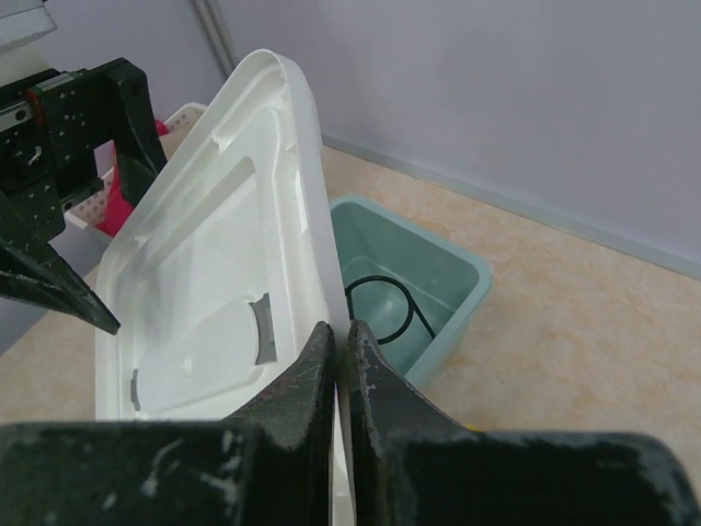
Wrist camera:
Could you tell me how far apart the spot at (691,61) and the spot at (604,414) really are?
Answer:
36.7 cm
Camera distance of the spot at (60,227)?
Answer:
30.1 cm
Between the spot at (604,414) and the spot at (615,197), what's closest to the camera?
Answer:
the spot at (604,414)
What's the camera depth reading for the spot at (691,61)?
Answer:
44.1 cm
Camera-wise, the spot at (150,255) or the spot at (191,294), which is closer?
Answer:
the spot at (191,294)
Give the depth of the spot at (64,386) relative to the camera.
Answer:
65.4 cm
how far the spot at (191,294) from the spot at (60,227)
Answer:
11.2 cm
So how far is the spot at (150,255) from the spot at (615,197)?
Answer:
56.2 cm
